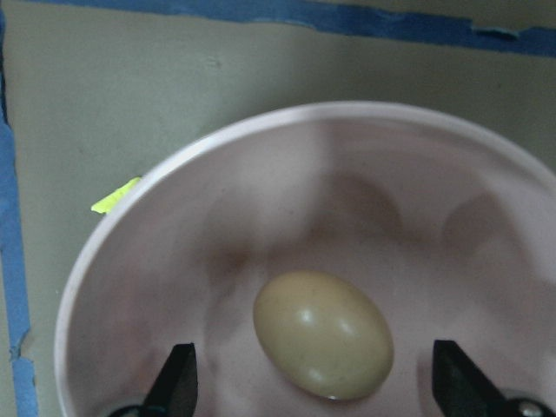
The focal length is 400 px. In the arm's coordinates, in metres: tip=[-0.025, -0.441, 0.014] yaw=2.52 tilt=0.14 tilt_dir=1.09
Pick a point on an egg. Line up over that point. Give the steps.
Egg: at (321, 330)
Going straight down, the gripper lands at: (311, 354)
Gap right in the image ≈ 0.002 m
Gap up in the image ≈ 0.019 m
Image right, in the arm's axes = (cos(yaw), sin(yaw)) = (cos(2.52), sin(2.52)) = (-0.813, 0.582)
Image up, in the arm's axes = (-sin(yaw), cos(yaw)) = (-0.582, -0.813)
Move = gap right × image right + gap up × image up = 0.002 × (-0.813, 0.582) + 0.019 × (-0.582, -0.813) = (-0.013, -0.014) m
Target = tip + move = (-0.025, -0.441) + (-0.013, -0.014) = (-0.038, -0.455) m
Distance to move = √((-0.013)² + (-0.014)²) = 0.019 m
Lined up before the move (within 0.02 m)? 0.019 < 0.02, so yes
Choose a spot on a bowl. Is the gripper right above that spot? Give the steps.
Bowl: at (412, 203)
Going straight down, the gripper lands at: (311, 354)
Gap right in the image ≈ 0.038 m
Gap up in the image ≈ 0.060 m
Image right, in the arm's axes = (cos(yaw), sin(yaw)) = (cos(2.52), sin(2.52)) = (-0.813, 0.582)
Image up, in the arm's axes = (-sin(yaw), cos(yaw)) = (-0.582, -0.813)
Move = gap right × image right + gap up × image up = 0.038 × (-0.813, 0.582) + 0.060 × (-0.582, -0.813) = (-0.066, -0.027) m
Target = tip + move = (-0.025, -0.441) + (-0.066, -0.027) = (-0.091, -0.468) m
Distance to move = √((-0.066)² + (-0.027)²) = 0.071 m
Lined up (within 0.02 m)? 0.071 ≥ 0.02, so no
